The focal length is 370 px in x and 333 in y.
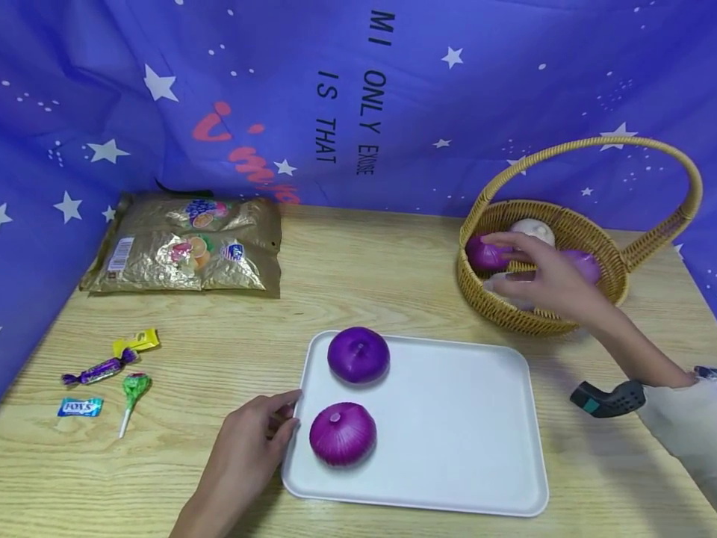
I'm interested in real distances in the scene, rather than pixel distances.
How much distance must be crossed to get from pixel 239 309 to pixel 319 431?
23.9 cm

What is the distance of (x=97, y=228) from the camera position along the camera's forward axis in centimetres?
60.5

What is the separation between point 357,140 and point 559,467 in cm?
52.1

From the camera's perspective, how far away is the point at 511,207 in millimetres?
617

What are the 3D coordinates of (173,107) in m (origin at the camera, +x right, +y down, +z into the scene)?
(-0.234, -0.228, 0.485)

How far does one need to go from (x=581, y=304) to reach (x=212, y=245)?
1.624 ft

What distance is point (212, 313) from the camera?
0.552m

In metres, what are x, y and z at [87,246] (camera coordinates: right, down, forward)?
(-0.411, -0.038, 0.591)

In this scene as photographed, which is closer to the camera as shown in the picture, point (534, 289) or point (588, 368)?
point (534, 289)

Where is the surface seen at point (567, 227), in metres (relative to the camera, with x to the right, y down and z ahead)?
(0.360, -0.079, 0.608)

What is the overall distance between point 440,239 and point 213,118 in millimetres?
409

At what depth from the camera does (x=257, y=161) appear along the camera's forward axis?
0.542 m

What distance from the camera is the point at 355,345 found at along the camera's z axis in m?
0.452

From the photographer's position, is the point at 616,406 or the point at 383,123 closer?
the point at 616,406

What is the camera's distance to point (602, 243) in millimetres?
568

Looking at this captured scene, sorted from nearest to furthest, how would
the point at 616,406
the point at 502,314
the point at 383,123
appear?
1. the point at 616,406
2. the point at 383,123
3. the point at 502,314

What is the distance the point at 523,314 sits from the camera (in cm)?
48.2

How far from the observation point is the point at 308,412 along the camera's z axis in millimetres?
461

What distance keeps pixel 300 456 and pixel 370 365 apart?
5.44 inches

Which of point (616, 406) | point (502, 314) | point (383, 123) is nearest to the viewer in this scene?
point (616, 406)

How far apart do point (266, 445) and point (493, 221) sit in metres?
0.505

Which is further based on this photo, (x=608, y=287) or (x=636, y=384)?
(x=608, y=287)

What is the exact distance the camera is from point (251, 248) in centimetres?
57.4
